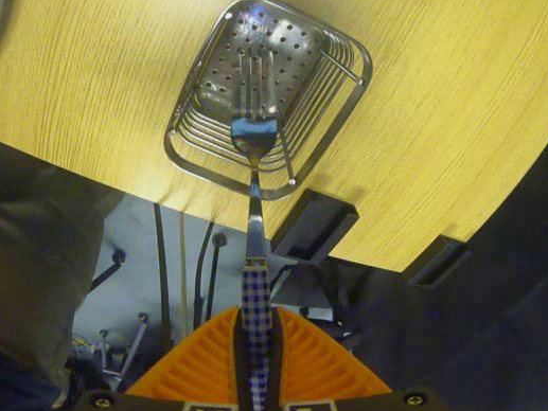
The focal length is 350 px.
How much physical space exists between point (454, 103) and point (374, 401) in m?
0.259

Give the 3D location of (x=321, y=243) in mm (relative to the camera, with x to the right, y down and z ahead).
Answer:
(44, 41, 321)

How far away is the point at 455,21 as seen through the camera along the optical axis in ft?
0.654

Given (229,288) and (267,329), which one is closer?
(267,329)

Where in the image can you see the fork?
(254, 200)

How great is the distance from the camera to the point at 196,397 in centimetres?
8.3

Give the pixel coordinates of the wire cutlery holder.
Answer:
(296, 55)

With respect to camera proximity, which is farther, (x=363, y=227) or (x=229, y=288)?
(x=229, y=288)

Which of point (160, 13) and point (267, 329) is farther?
point (160, 13)

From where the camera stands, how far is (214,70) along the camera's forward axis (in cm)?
22.0

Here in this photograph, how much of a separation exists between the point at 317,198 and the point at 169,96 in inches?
6.06

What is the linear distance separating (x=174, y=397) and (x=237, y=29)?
229mm

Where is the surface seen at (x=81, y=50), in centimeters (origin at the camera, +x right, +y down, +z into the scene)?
(-14.3, -12.8, 20.3)

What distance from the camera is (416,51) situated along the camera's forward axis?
216 millimetres

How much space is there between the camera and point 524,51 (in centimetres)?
21.2

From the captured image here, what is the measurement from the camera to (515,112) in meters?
0.251

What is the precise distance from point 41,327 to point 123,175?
0.229 metres

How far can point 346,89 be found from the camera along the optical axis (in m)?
0.230

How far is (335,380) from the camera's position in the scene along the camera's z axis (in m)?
0.093
